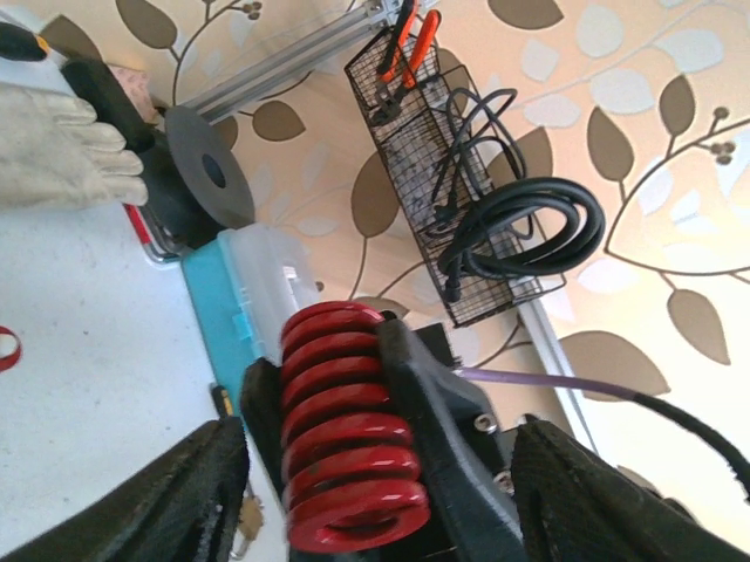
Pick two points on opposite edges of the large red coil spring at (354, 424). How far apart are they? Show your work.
True size ≈ 2.6 cm
Endpoints: (283, 435), (399, 418)
Size in the image = √((399 − 283)² + (435 − 418)²) = 117 px
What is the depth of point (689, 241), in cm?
58.5
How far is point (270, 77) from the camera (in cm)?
74.2
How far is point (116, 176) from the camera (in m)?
0.513
